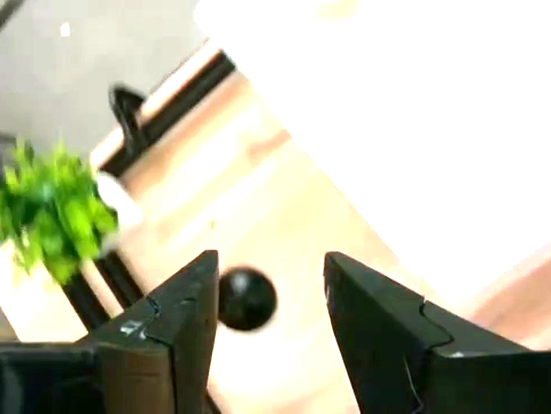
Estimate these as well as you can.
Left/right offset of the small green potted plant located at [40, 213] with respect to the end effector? left: 0.168 m
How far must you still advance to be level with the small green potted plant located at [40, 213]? approximately 0.179 m
